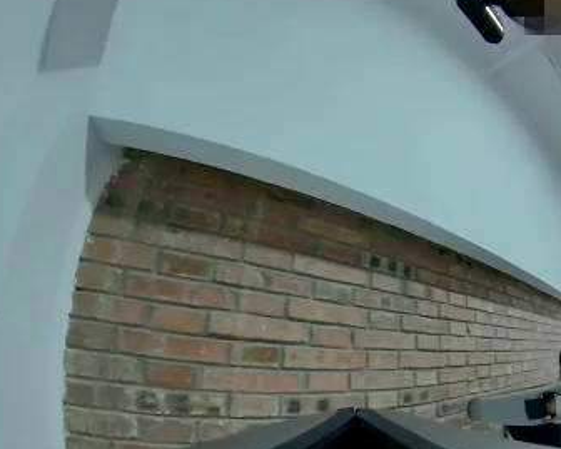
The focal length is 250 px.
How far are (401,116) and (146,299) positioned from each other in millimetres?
893

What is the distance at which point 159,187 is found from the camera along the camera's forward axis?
62.8cm

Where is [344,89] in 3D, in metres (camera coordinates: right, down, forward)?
(0.168, -0.407, 0.725)

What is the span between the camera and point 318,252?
67.8 centimetres

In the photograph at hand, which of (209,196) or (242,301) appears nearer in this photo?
(242,301)

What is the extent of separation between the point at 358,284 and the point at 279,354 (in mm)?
297

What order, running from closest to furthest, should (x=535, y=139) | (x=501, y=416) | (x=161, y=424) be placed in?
(x=501, y=416) → (x=161, y=424) → (x=535, y=139)

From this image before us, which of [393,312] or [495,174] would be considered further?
[495,174]

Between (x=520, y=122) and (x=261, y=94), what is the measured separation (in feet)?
7.106

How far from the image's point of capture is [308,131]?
2.022 ft

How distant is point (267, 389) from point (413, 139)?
0.851 m

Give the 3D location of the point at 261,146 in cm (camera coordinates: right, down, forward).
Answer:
(-4.3, -16.6, 56.0)

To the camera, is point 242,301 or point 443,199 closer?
point 242,301

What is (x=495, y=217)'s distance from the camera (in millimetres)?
815

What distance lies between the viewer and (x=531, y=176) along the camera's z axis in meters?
1.201

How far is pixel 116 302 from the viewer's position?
1.651 ft

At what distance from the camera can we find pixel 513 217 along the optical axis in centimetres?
88.9

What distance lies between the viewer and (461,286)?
810mm

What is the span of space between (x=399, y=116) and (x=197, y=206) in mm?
673

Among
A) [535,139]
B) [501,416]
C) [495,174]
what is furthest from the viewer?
[535,139]

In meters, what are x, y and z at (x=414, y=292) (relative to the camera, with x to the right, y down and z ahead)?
(0.437, 0.214, 0.726)

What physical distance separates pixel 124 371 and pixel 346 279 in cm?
57.8

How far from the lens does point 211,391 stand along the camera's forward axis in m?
0.475
